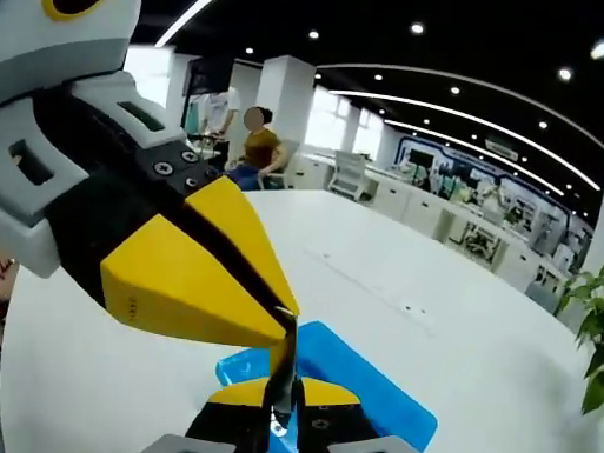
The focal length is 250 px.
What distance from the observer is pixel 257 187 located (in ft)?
6.64

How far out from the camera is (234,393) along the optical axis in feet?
0.24

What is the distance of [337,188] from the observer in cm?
268.9

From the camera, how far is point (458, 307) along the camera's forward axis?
43.0 cm

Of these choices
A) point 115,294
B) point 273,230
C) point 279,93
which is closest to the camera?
point 115,294

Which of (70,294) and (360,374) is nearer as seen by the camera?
(360,374)

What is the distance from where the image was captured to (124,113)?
0.07 meters

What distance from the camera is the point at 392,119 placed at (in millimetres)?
5266

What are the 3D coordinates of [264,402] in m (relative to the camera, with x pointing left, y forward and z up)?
(0.012, 0.070, -0.061)

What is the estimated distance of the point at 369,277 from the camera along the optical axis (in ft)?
1.56

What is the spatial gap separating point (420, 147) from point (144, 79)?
558.1 cm

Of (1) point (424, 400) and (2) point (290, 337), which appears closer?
(2) point (290, 337)

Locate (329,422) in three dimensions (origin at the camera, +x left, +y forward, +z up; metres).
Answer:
(-0.010, 0.061, -0.062)

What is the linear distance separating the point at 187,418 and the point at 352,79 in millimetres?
4978

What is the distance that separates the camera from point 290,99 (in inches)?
150.21

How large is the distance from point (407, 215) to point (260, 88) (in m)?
3.31

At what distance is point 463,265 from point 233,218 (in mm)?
821
